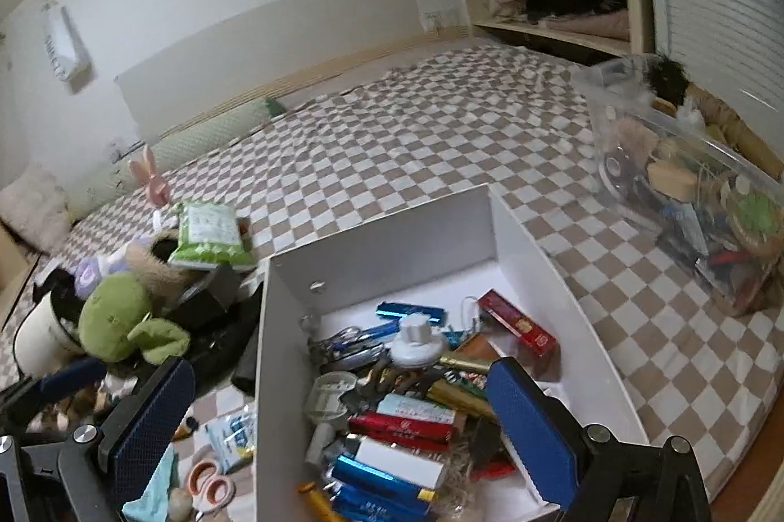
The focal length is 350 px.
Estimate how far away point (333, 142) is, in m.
0.81
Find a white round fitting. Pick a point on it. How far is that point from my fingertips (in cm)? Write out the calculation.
Where the fingertips would meet: pixel (345, 356), depth ≈ 12.9 cm
White round fitting: pixel (415, 343), depth ≈ 30.6 cm
Ahead = object depth - fingertip depth = 30.6 - 12.9 = 17.7 cm
Right of the fingertips ≈ 6.5 cm
Down from the fingertips ≈ 3.8 cm
Distance = sqrt(ahead^2 + right^2 + down^2) = sqrt(17.7^2 + 6.5^2 + 3.8^2) = 19.2 cm
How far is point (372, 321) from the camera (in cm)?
41.7
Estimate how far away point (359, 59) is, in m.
1.17
